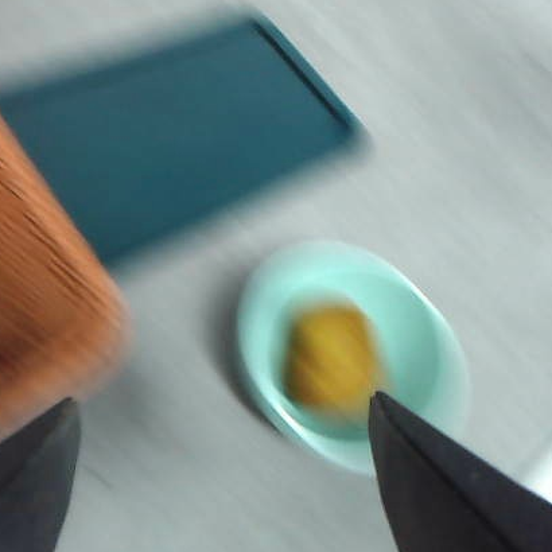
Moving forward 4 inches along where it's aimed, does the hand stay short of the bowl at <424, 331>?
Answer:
yes
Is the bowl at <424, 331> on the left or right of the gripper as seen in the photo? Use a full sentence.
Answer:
For alignment with the bowl at <424, 331>, the direction of travel is right.
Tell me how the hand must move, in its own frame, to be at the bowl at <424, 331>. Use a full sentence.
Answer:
The TCP reaches the bowl at <424, 331> after a tool-frame translation of 4.5 inches right, 3.5 inches down and 8.4 inches forward.
